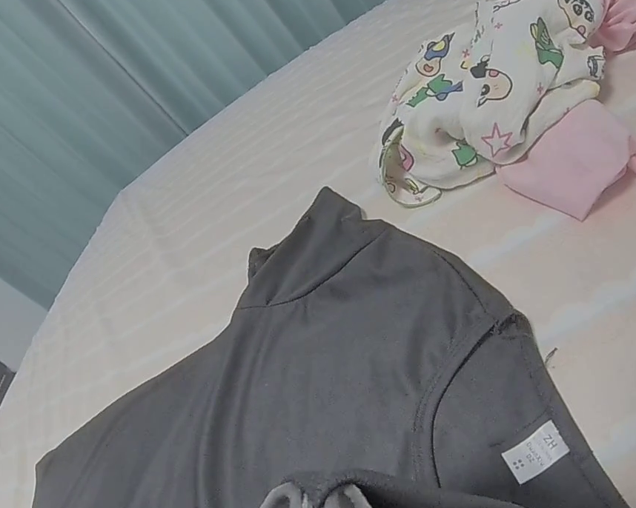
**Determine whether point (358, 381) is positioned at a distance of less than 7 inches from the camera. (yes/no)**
No.

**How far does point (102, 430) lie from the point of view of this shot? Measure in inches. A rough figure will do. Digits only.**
15

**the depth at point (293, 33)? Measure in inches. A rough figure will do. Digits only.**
54

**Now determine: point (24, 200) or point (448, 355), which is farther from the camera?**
point (24, 200)

